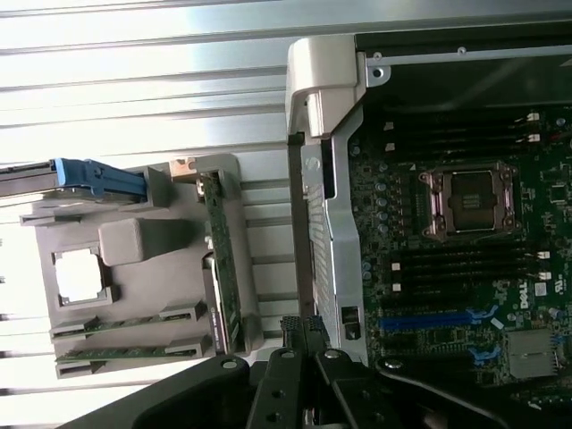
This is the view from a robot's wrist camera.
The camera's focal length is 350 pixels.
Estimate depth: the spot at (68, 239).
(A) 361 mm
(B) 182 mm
(A) 361 mm
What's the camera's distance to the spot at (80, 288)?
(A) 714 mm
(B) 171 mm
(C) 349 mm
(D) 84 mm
(C) 349 mm
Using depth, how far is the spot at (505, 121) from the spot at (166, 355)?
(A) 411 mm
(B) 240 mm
(A) 411 mm
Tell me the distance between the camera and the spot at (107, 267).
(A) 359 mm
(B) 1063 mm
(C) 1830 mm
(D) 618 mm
(A) 359 mm
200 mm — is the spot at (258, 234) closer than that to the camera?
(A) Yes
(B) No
(B) No
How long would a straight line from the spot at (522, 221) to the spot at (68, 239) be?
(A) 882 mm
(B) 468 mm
(B) 468 mm
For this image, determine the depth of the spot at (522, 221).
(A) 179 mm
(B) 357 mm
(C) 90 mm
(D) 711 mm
(B) 357 mm
